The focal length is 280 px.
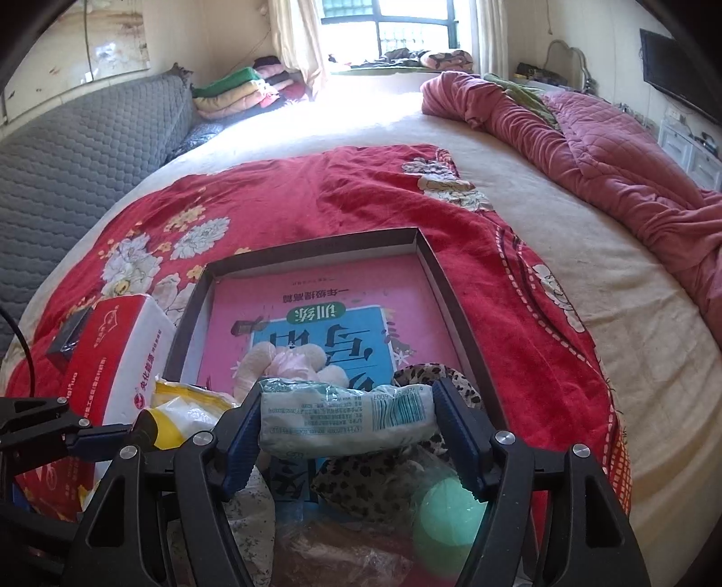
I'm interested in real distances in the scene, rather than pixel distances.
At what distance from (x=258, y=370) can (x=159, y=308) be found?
103 millimetres

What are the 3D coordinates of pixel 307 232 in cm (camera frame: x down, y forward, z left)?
(-9.3, 32.6, 5.8)

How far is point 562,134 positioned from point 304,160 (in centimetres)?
62.7

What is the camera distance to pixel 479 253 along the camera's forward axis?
0.261 m

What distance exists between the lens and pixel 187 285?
0.287 meters

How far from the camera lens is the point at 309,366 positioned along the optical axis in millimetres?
169

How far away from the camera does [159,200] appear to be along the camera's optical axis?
0.518 meters

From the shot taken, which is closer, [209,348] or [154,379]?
[154,379]

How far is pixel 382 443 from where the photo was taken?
98 millimetres

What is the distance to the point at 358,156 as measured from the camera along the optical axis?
49.5cm

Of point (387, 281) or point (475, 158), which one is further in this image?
point (475, 158)

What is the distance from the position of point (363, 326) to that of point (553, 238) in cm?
27.8

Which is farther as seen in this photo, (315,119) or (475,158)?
(315,119)

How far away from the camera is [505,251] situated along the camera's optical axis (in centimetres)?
24.6

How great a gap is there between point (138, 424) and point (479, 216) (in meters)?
0.351

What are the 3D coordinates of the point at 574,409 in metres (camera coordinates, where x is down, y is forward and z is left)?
(0.071, 0.143, -0.155)

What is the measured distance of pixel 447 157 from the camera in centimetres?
48.1

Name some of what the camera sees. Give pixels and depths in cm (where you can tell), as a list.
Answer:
- pale plush toy (289,361): 17.0 cm
- white-and-green plastic packet (347,419): 9.7 cm
- pink-and-blue book (315,290): 25.7 cm
- tray (315,241): 26.5 cm
- pink quilt (608,149)
- grey sofa (91,145)
